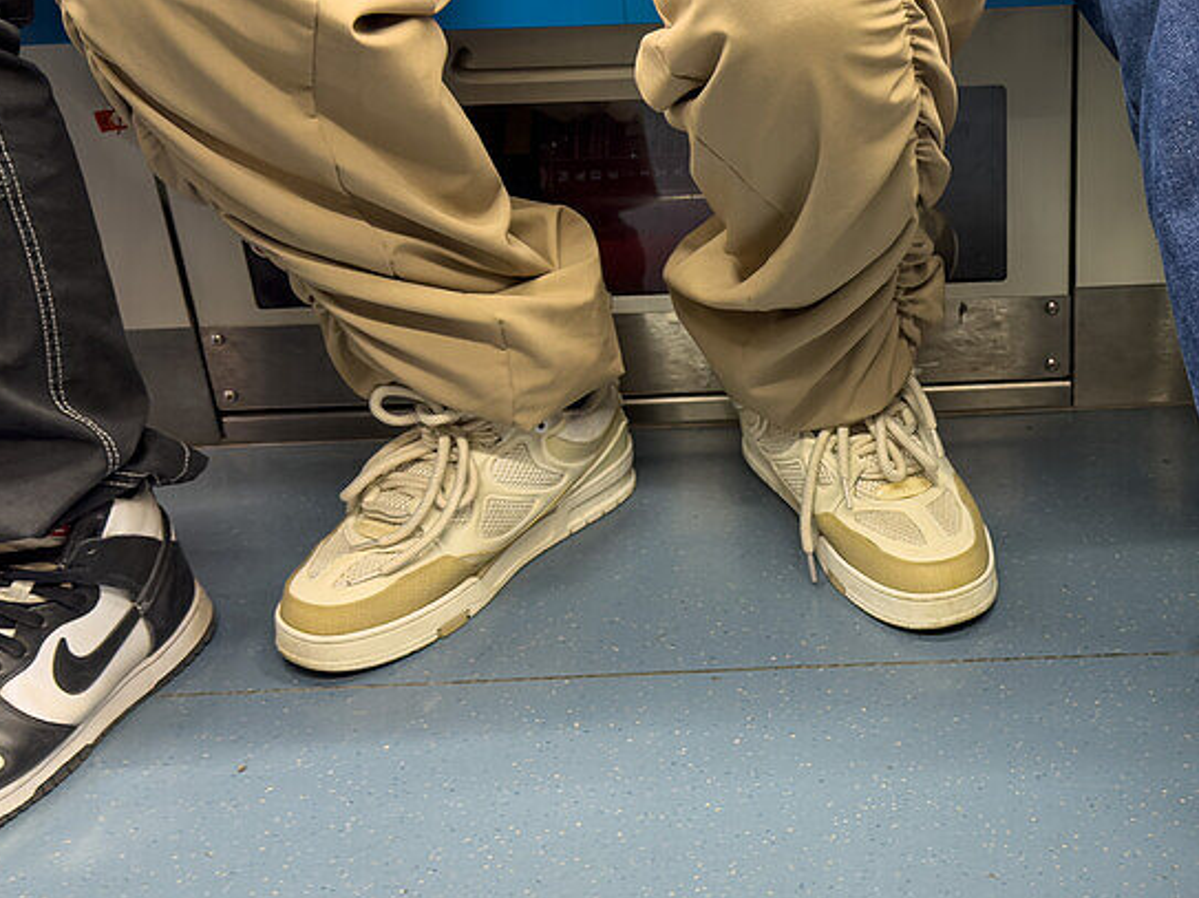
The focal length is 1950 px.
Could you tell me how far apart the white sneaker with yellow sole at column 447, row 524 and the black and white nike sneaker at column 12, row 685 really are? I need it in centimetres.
28
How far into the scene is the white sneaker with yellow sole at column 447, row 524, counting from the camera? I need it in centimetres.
131
